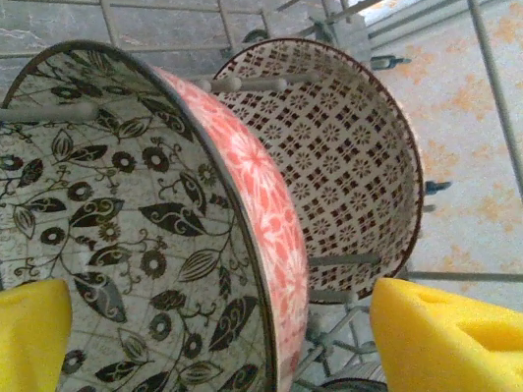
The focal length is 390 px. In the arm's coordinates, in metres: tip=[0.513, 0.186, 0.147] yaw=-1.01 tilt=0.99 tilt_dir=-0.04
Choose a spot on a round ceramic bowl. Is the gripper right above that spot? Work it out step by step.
Round ceramic bowl: at (128, 235)
Spot straight below the gripper: (221, 297)
Gap right in the picture ≈ 0.007 m (as if seen from straight overhead; perspective puts the point's pixel left of the landing spot)
Gap up in the picture ≈ 0.020 m
Picture right, in the arm's axes = (cos(yaw), sin(yaw)) = (cos(-1.01), sin(-1.01)) = (0.532, -0.847)
Picture up, in the arm's axes = (-sin(yaw), cos(yaw)) = (0.847, 0.532)
Move = gap right * picture right + gap up * picture up = 0.007 * (0.532, -0.847) + 0.020 * (0.847, 0.532) = (0.021, 0.005) m
Goal = tip + move = (0.513, 0.186) + (0.021, 0.005) = (0.534, 0.191) m
Length of the move = sqrt(0.021^2 + 0.005^2) = 0.022 m
Lined up (within 0.02 m)? 0.022 >= 0.02, so no
